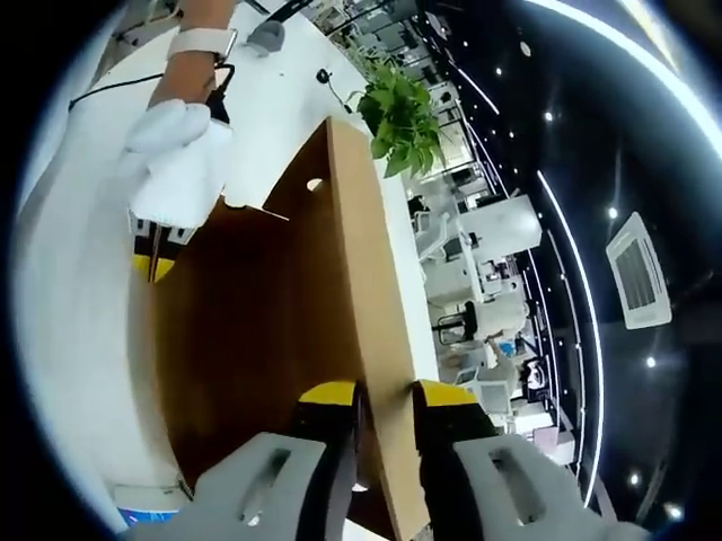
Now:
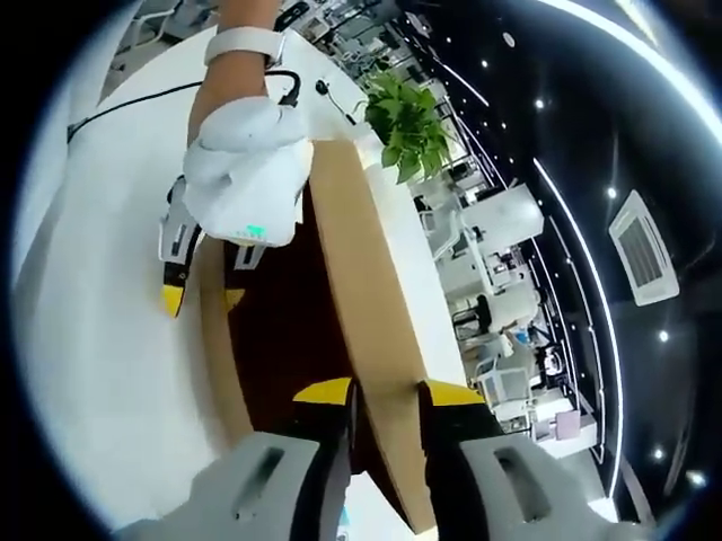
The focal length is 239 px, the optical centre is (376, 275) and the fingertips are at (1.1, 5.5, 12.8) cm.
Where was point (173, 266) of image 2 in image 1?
[141, 239]
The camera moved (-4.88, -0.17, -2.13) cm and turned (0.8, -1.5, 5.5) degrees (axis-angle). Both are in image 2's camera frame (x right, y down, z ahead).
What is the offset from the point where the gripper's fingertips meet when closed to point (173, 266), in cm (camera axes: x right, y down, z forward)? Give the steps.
Same point in image 1: (141, 239)
Lens distortion: too large to triangulate
Estimated depth ≈ 14.2 cm
Right of the camera ≈ -16.6 cm
Down from the camera ≈ -0.7 cm
Offset = (right, down, depth) − fingertips = (-16.6, -0.7, 14.2) − (1.1, 5.5, 12.8) = (-17.7, -6.2, 1.4) cm
If I closed now, would that point be between the fingertips? no
